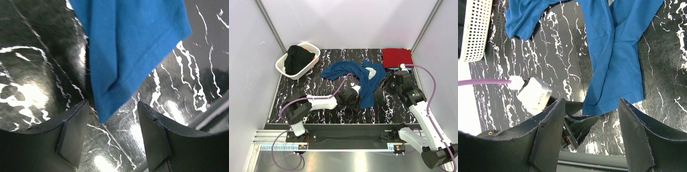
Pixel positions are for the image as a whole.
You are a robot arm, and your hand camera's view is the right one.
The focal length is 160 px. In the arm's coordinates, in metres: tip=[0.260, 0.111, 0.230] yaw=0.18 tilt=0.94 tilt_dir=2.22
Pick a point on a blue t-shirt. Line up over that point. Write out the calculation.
Blue t-shirt: at (612, 62)
Going straight down, the gripper lands at: (649, 84)
Error right in the image ≈ -0.078 m
Error up in the image ≈ 0.045 m
Image right, in the arm's axes = (cos(yaw), sin(yaw)) = (cos(0.18), sin(0.18)) = (0.984, 0.179)
Image up, in the arm's axes = (-sin(yaw), cos(yaw)) = (-0.179, 0.984)
Move = error right * image right + error up * image up = -0.078 * (0.984, 0.179) + 0.045 * (-0.179, 0.984) = (-0.085, 0.030) m
Goal = tip + move = (0.260, 0.111) + (-0.085, 0.030) = (0.175, 0.141) m
Length of the move = sqrt((-0.085)^2 + 0.030^2) = 0.090 m
Lined up already (within 0.02 m)? 0.090 >= 0.02, so no
